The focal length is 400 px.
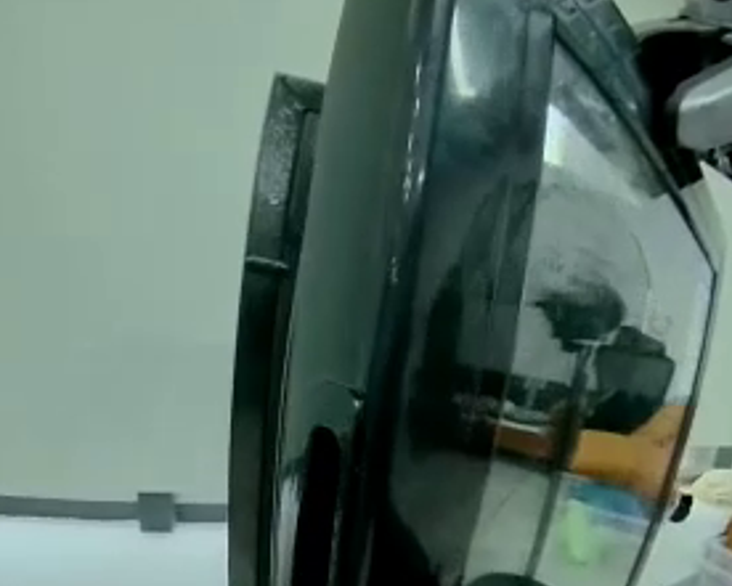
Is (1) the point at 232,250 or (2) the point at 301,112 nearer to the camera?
(2) the point at 301,112

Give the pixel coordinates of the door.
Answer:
[430, 255]

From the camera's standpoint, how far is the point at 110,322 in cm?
71.6

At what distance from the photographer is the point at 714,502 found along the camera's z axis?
1.22m

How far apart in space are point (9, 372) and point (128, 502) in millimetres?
381

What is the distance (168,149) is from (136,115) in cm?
9.3

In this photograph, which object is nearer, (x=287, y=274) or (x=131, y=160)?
(x=287, y=274)

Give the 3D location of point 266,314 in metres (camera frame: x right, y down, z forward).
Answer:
(-0.055, 0.011, 0.223)

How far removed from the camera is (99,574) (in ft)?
1.91

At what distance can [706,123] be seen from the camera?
0.14 metres

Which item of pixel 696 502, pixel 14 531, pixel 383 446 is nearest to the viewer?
pixel 383 446

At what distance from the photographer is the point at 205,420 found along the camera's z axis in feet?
2.58

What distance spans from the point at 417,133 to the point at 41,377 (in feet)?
2.97

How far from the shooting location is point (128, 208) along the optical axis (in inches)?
28.12

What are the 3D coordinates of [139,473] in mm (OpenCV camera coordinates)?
(-503, 368, 745)

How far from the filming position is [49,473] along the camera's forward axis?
0.69m

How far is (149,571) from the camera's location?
2.039ft

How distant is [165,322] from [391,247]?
2.558ft
